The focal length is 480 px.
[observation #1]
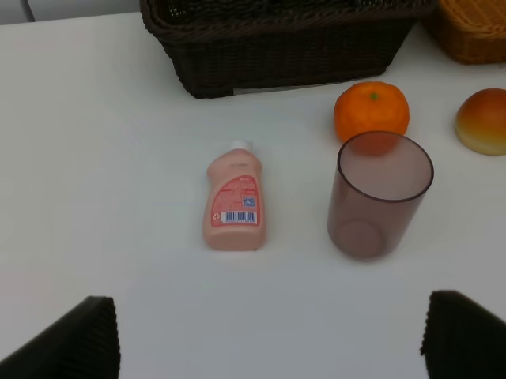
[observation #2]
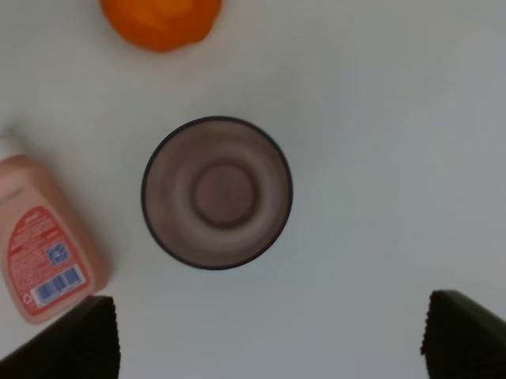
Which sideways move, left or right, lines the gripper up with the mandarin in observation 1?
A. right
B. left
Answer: A
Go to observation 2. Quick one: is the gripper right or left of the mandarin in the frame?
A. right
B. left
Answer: A
